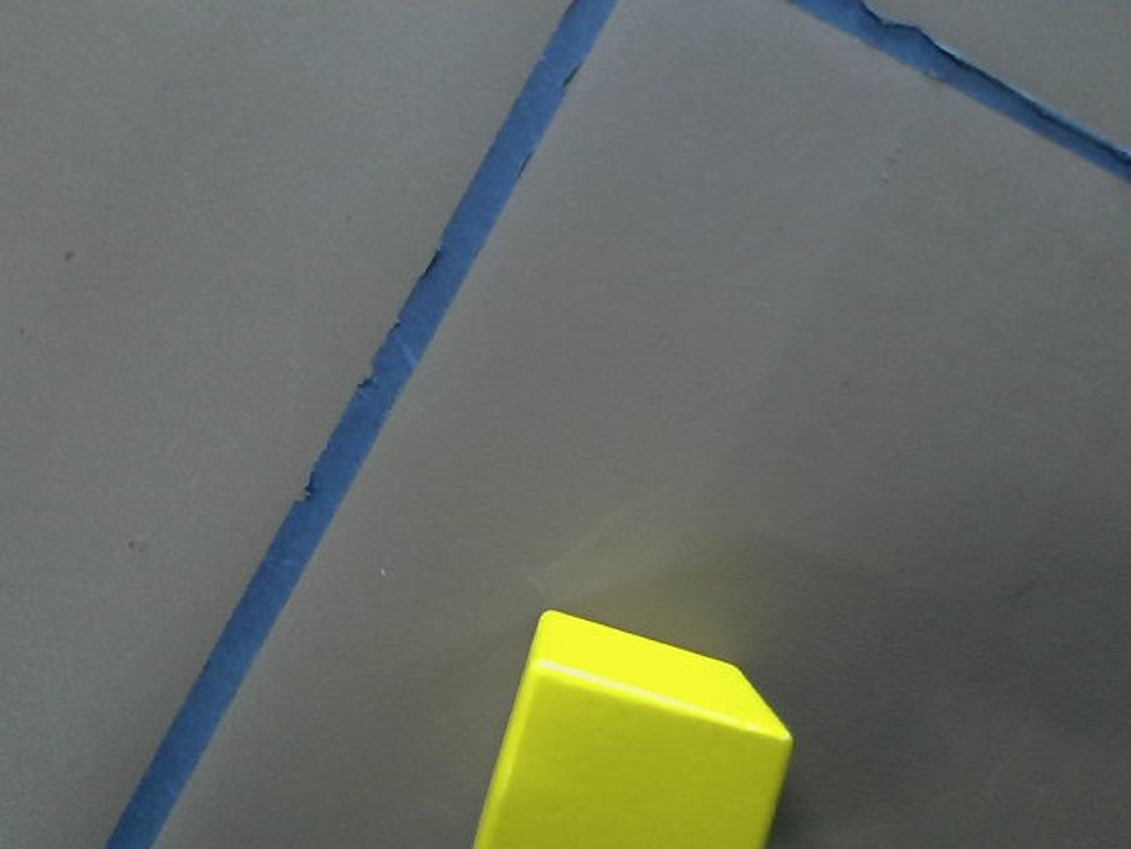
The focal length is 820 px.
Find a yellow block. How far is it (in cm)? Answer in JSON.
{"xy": [642, 743], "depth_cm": 14.6}
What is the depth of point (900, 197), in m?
0.200
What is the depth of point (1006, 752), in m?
0.195
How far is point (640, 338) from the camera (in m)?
0.198
